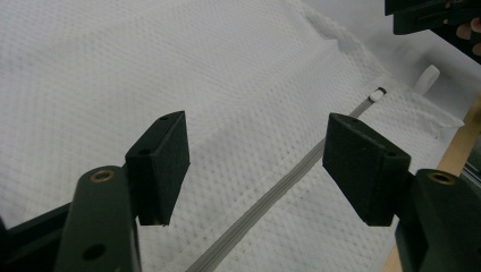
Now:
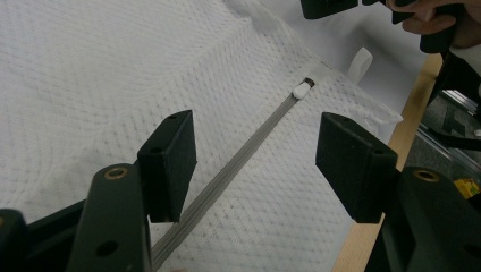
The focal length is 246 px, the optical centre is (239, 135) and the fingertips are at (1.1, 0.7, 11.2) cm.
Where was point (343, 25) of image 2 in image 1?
[412, 52]
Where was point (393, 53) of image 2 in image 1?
[455, 78]
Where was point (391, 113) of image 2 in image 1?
[454, 119]
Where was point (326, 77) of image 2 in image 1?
[396, 88]
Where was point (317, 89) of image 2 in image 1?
[389, 96]
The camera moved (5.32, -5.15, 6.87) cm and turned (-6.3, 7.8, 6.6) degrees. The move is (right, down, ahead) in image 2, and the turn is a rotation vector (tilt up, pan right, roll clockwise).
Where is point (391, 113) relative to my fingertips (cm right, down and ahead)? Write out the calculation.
In image 1: (454, 119)
Lens distortion: small
Without the rotation = (454, 119) rotated by (6.3, -7.8, -6.6) degrees = (400, 74)
Shift in y = 74 − 113 = -39 px
Pixels from centre = 74 − 135 = -61 px
Depth = (focal length × move down − pixels from centre × move ahead) / shift = (246 × (-5.15) − (-61) × 6.87) / (-39) = (-1266.9 − (-419.07)) / (-39) = -847.83 / (-39) = 21.7 cm
Right of the camera = (x − centre x) × depth / focal length = (391 − 239) × 21.7 / 246 = 13.4 cm
Down from the camera = (y − centre y) × depth / focal length = (113 − 135) × 21.7 / 246 = -1.9 cm
From the fingertips = (right, down, depth) − fingertips = (13.4, -1.9, 21.7) − (1.1, 0.7, 11.2) = (12.3, -2.6, 10.5) cm
Between the fingers? no
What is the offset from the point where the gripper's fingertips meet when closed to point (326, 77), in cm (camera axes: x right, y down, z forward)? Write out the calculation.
In image 1: (396, 88)
Lens distortion: small
Without the rotation = (396, 88) rotated by (6.3, -7.8, -6.6) degrees = (349, 48)
Shift in y = 48 − 77 = -29 px
Pixels from centre = 48 − 135 = -87 px
Depth = (focal length × move down − pixels from centre × move ahead) / shift = (246 × (-5.15) − (-87) × 6.87) / (-29) = (-1266.9 − (-597.69)) / (-29) = -669.21 / (-29) = 23.1 cm
Right of the camera = (x − centre x) × depth / focal length = (326 − 239) × 23.1 / 246 = 8.2 cm
Down from the camera = (y − centre y) × depth / focal length = (77 − 135) × 23.1 / 246 = -5.4 cm
From the fingertips = (right, down, depth) − fingertips = (8.2, -5.4, 23.1) − (1.1, 0.7, 11.2) = (7.1, -6.1, 11.9) cm
Between the fingers? no
